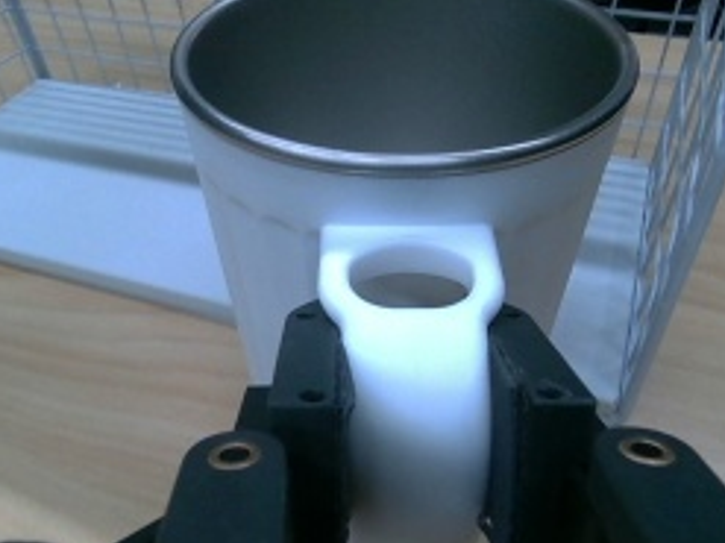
depth order the point at (x=623, y=192) vs the white mug seen at (x=397, y=171) - farther:
the point at (x=623, y=192)
